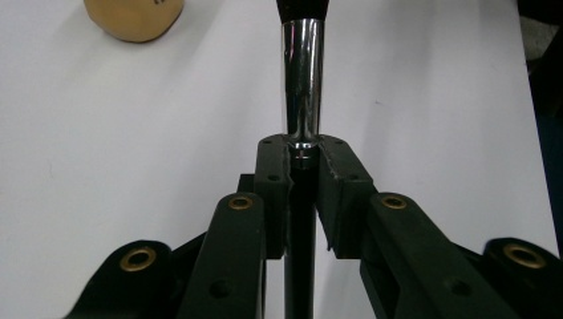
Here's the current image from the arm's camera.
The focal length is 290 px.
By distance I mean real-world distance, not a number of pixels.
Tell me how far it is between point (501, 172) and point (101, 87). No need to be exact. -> My estimate is 31 cm.
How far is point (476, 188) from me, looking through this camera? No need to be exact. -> Roughly 20 cm from the viewpoint.
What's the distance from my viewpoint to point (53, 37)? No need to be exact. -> Roughly 25 cm.
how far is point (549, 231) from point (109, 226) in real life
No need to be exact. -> Around 28 cm, point to point.
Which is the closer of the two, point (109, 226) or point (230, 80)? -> Point (109, 226) sits closer.
